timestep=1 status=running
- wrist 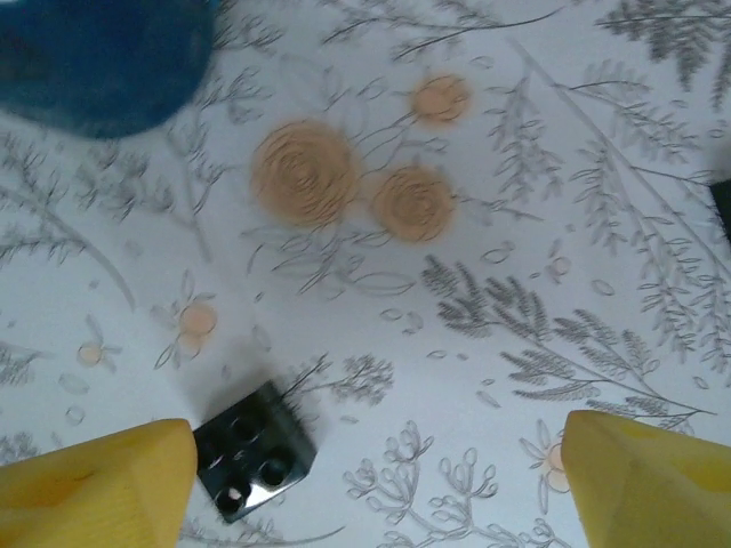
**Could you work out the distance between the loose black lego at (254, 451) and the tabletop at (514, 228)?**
4.5 in.

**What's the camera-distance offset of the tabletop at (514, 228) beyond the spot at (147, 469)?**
3.2 in.

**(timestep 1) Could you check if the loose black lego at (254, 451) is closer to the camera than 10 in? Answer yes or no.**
Yes.

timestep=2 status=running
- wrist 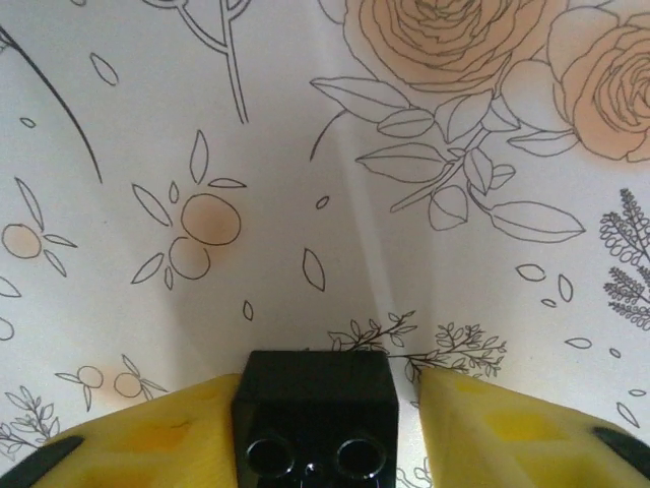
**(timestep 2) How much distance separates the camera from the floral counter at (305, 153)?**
3.2 in.

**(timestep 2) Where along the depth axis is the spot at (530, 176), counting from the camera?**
3.2 in.

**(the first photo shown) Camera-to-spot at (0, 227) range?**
6.5 in.

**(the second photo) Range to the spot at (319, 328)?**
3.5 in.

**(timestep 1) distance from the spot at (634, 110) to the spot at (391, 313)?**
4.5 in.

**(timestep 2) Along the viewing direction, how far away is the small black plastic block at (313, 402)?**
3.0 in.

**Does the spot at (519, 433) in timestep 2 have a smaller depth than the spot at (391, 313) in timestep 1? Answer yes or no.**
Yes.

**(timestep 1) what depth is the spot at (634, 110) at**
6.2 in.

